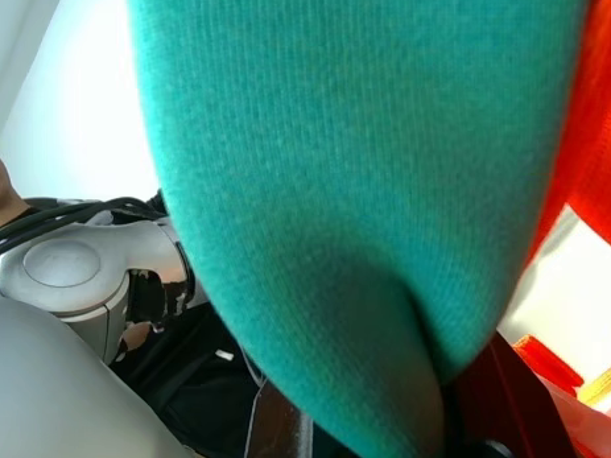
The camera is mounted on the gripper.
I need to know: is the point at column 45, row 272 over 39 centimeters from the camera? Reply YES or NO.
NO
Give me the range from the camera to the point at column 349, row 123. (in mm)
51 millimeters
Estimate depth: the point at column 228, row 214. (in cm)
5.4 centimeters
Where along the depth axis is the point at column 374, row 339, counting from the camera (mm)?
55 millimeters
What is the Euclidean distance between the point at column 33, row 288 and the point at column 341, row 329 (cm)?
24.9 centimeters
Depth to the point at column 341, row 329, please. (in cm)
5.5 centimeters
